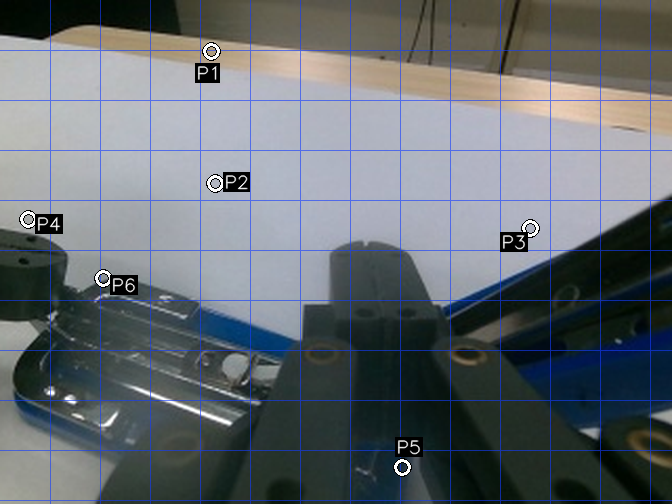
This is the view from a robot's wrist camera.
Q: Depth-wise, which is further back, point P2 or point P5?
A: Point P2
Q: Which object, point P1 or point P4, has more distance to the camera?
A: Point P1
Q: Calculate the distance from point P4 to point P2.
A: 9.5cm
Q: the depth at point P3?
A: 21.4cm
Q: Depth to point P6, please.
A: 19.8cm
